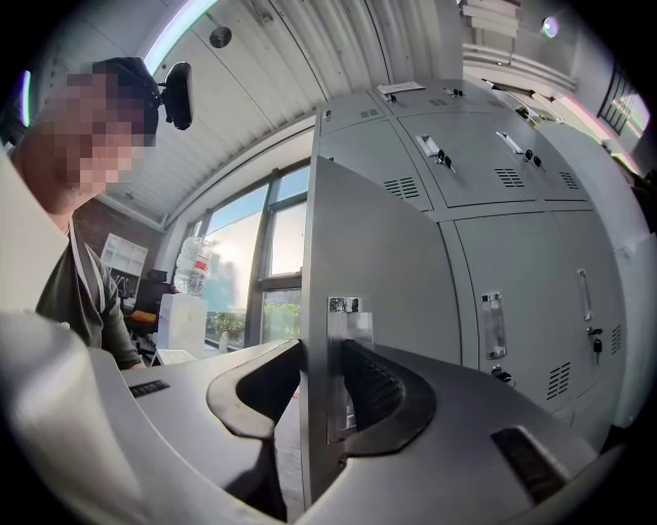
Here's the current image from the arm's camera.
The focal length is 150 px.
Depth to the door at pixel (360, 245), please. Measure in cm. 12.4 centimetres
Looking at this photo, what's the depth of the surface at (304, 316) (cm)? 10.4 centimetres
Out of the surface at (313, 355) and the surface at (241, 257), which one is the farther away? the surface at (241, 257)
